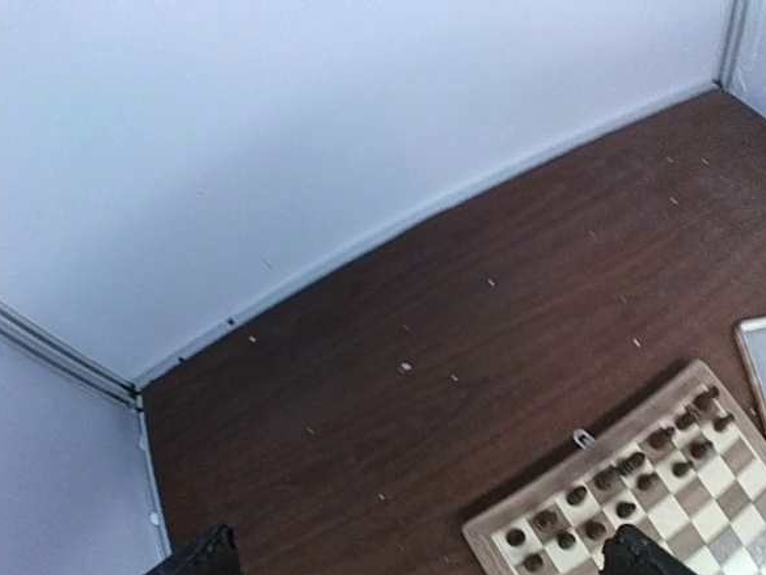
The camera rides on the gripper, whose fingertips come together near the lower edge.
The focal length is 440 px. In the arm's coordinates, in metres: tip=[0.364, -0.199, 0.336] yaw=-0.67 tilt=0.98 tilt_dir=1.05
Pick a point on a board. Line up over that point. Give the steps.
Board: at (733, 518)
Where the gripper would land: (499, 562)
Gap right in the picture ≈ 0.221 m
Gap up in the picture ≈ 0.008 m
Picture right, in the arm's axes = (cos(yaw), sin(yaw)) = (cos(-0.67), sin(-0.67)) = (0.784, -0.621)
Picture up, in the arm's axes = (-sin(yaw), cos(yaw)) = (0.621, 0.784)
Move = gap right × picture right + gap up × picture up = 0.221 × (0.784, -0.621) + 0.008 × (0.621, 0.784) = (0.178, -0.131) m
Goal = tip + move = (0.364, -0.199) + (0.178, -0.131) = (0.542, -0.330) m
Length of the move = √(0.178² + (-0.131)²) = 0.221 m
Lined up before the move (within 0.02 m)? 0.221 ≥ 0.02, so no
